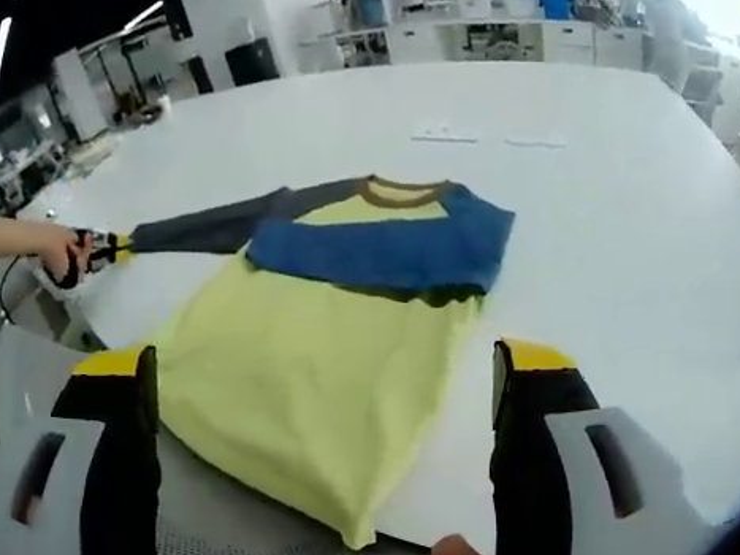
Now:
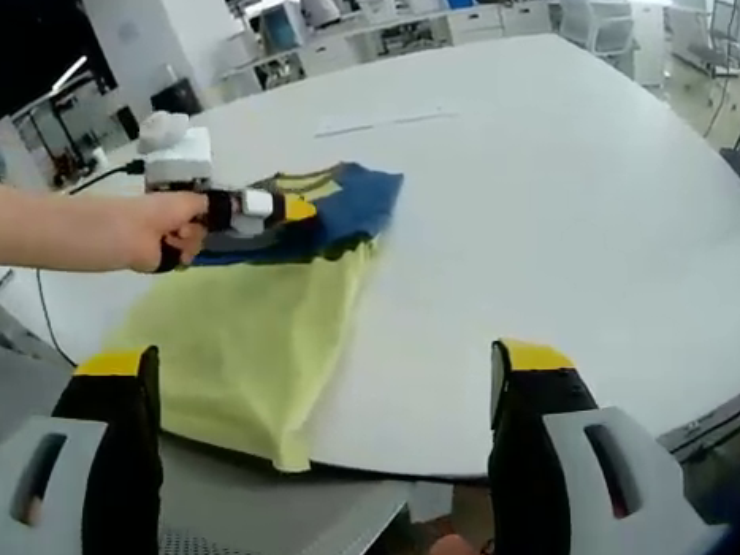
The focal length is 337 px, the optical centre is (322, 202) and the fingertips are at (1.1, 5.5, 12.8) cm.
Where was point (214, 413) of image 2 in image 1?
[278, 465]
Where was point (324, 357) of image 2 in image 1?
[414, 428]
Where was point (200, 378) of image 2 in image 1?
[262, 419]
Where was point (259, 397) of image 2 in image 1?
[333, 461]
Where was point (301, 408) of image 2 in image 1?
[383, 485]
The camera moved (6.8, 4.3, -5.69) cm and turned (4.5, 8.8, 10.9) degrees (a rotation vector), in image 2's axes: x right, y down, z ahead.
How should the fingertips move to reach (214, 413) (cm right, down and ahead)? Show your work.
In image 1: (278, 465)
Lens distortion: too large to triangulate
Depth ≈ 23.3 cm
Right of the camera ≈ -9.1 cm
Down from the camera ≈ 17.7 cm
From the fingertips = (right, down, depth) - fingertips = (-9.1, 17.7, 23.3) - (1.1, 5.5, 12.8) = (-10.2, 12.2, 10.5) cm
Would the fingertips close on that exact spot? no
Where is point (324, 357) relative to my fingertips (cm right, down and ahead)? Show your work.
In image 1: (414, 428)
Lens distortion: too large to triangulate
Depth ≈ 25.6 cm
Right of the camera ≈ 0.1 cm
Down from the camera ≈ 12.7 cm
From the fingertips = (right, down, depth) - fingertips = (0.1, 12.7, 25.6) - (1.1, 5.5, 12.8) = (-1.0, 7.2, 12.8) cm
Would the fingertips close on that exact spot? no
